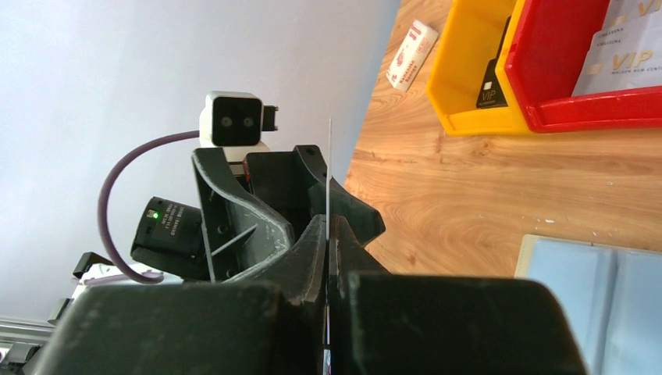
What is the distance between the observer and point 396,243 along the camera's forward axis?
0.505m

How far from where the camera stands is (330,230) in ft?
0.410

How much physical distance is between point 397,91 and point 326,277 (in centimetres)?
62.0

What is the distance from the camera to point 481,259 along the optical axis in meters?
0.348

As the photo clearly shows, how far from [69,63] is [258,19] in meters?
0.387

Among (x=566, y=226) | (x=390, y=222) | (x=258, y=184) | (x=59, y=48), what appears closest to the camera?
(x=258, y=184)

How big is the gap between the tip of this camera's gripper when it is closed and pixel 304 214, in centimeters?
11.2

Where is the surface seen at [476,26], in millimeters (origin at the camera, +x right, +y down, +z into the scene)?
(177, -190, 395)

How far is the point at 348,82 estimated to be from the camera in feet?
2.661

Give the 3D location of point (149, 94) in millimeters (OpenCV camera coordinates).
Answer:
(-375, -191, 700)

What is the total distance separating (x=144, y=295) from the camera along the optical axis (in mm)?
34

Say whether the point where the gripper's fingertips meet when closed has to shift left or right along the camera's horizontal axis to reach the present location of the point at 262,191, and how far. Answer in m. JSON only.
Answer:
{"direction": "left", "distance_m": 0.043}

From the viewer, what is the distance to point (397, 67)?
2.012ft

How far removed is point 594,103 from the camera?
0.780 ft

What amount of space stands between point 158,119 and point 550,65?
69.9cm

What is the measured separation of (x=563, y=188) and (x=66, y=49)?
84.6 cm

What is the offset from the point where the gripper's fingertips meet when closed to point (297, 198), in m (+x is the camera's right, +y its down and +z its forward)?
(-0.018, -0.008, 0.113)

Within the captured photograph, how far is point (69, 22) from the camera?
64.5 cm

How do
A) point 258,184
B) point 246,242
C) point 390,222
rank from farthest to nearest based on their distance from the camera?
point 390,222
point 258,184
point 246,242

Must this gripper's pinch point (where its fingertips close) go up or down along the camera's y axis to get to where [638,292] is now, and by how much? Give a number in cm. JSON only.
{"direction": "down", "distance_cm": 5.1}

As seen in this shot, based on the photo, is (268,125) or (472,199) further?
(472,199)

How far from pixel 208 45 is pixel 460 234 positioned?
0.639 m

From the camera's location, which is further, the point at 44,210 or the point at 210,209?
the point at 44,210

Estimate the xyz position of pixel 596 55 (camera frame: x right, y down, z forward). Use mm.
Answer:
(228, -111, 282)

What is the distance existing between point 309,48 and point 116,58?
405 mm

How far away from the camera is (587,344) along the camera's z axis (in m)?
0.232

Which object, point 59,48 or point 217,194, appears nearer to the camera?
point 217,194
